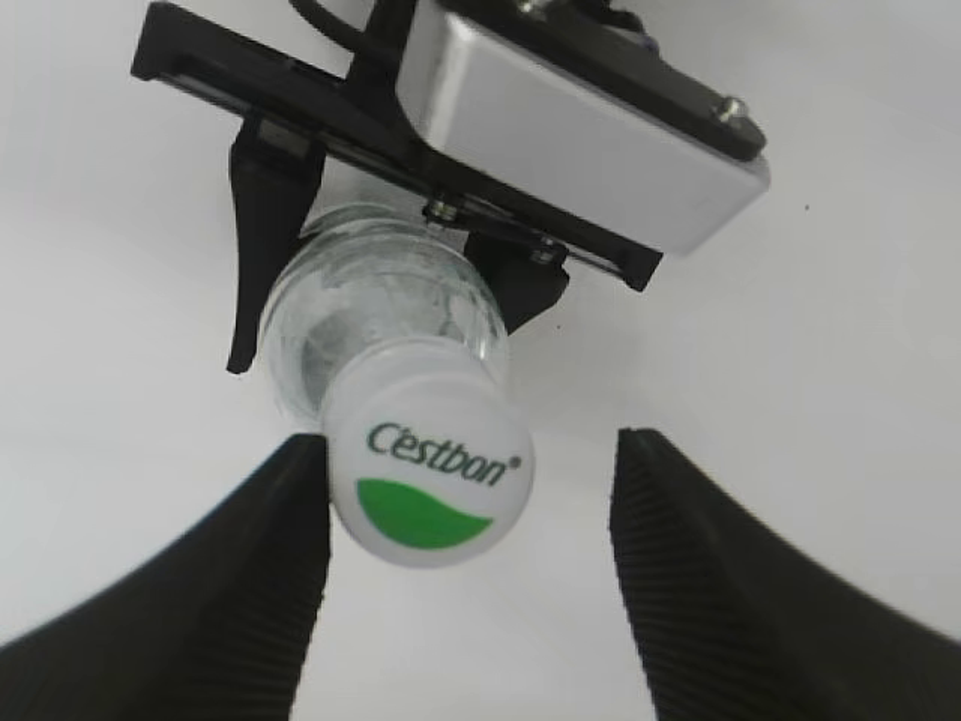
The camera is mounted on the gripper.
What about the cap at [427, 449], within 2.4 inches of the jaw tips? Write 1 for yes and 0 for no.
1
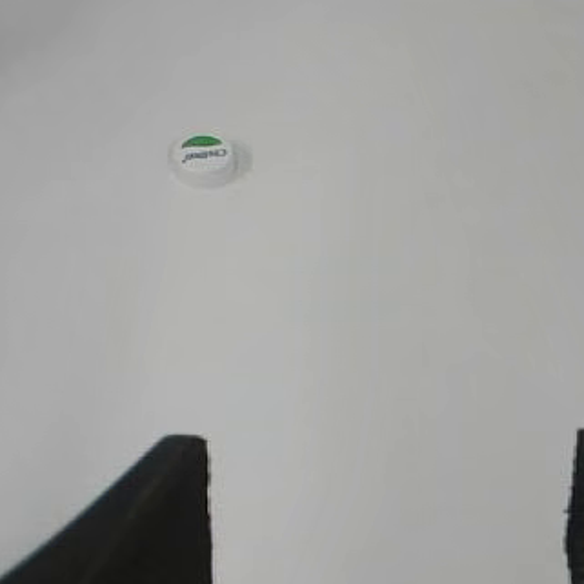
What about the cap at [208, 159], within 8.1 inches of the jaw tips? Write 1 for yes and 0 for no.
0
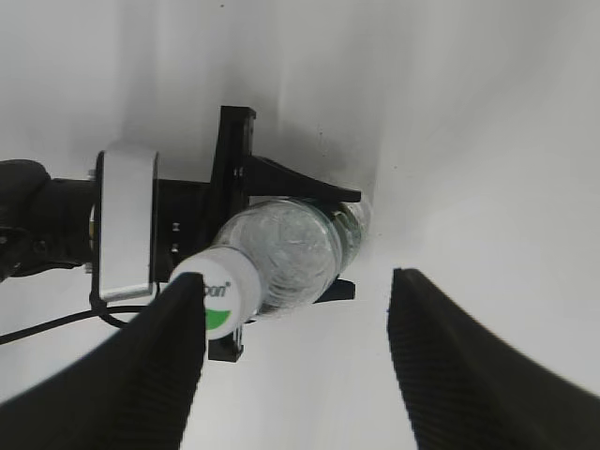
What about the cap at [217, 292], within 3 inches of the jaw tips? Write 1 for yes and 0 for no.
1
